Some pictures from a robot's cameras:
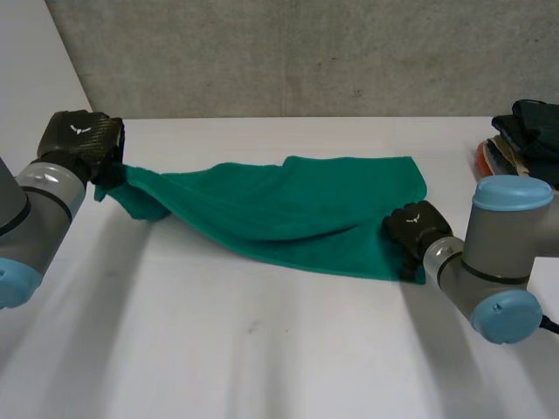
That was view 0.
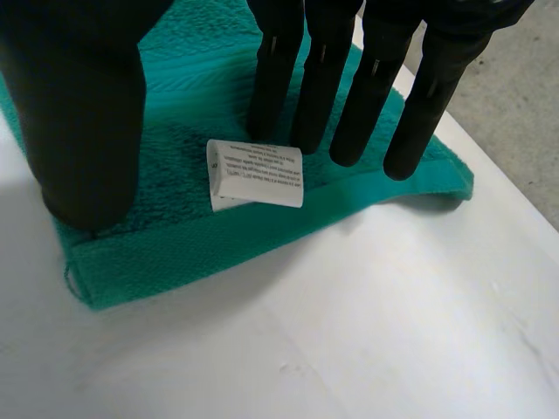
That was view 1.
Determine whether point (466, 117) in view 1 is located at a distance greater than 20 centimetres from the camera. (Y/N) Y
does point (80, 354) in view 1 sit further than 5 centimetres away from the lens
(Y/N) Y
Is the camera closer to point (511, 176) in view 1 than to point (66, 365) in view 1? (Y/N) N
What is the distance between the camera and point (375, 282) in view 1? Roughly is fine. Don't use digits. Seventeen centimetres
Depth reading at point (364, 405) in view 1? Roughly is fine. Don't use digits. Thirteen centimetres
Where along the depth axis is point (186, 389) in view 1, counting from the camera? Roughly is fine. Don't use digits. Ten centimetres
